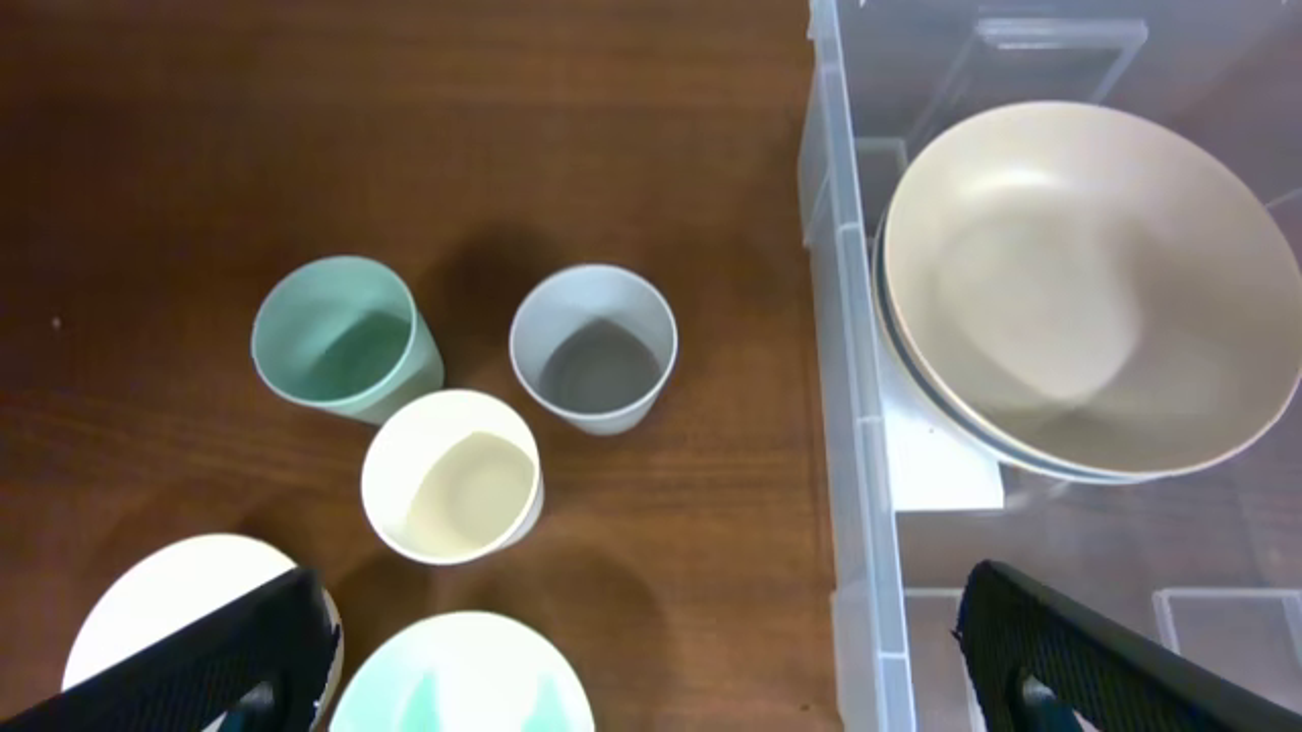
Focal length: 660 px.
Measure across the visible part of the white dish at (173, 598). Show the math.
Actual span ≈ 9.4 cm
Edges: (75, 641), (259, 541)
Span in the image = √((259 - 75)² + (641 - 541)²) = 209 px
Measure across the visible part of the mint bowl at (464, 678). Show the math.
Actual span ≈ 9.8 cm
Edges: (357, 672), (574, 672)
Span in the image = 574 - 357 = 217 px
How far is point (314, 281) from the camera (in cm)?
32.7
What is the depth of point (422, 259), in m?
0.42
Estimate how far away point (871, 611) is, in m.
0.23
